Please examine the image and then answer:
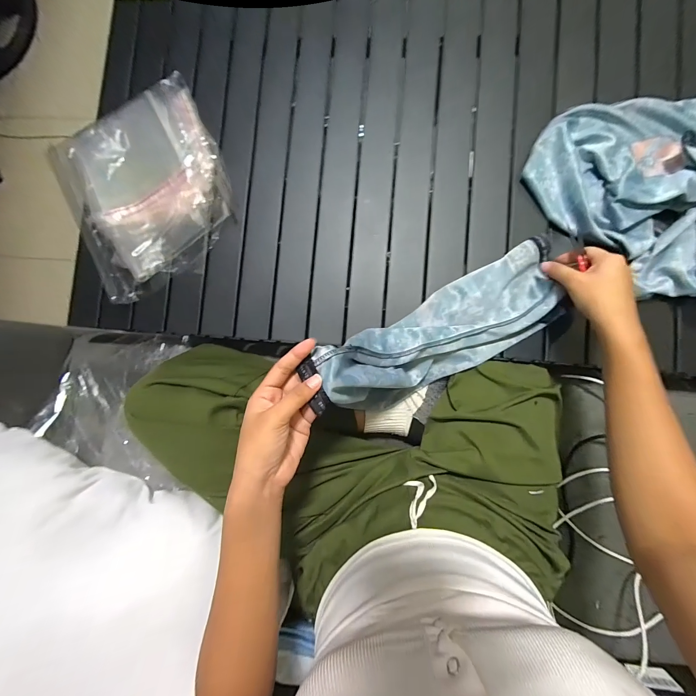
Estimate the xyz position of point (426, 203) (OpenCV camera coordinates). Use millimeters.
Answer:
(121, -223, 454)

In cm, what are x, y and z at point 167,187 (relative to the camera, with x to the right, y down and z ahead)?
(-29.0, -25.8, 47.3)

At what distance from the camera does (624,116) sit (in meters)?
0.428

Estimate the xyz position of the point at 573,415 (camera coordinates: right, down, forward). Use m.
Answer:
(0.364, 0.109, 0.476)

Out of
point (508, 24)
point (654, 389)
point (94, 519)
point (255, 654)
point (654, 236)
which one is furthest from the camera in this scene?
point (508, 24)

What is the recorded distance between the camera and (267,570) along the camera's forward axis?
27.3 centimetres

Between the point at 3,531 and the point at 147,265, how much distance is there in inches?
14.37

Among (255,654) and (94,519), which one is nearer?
(255,654)

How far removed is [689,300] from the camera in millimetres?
413

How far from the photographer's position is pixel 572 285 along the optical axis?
36.1 cm

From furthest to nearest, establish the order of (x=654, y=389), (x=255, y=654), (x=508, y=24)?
1. (x=508, y=24)
2. (x=654, y=389)
3. (x=255, y=654)

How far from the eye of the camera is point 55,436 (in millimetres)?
498

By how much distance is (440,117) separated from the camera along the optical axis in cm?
46.5

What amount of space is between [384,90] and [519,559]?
0.687m

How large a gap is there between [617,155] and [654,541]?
1.564 ft

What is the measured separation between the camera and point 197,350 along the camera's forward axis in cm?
44.6

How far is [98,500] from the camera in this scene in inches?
14.58

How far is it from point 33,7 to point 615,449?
6.901ft

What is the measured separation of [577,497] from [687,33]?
725 millimetres

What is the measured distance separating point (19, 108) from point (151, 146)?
1.094 m

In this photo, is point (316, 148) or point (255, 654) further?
point (316, 148)

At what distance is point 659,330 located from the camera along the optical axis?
425mm

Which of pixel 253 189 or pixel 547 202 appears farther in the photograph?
pixel 253 189
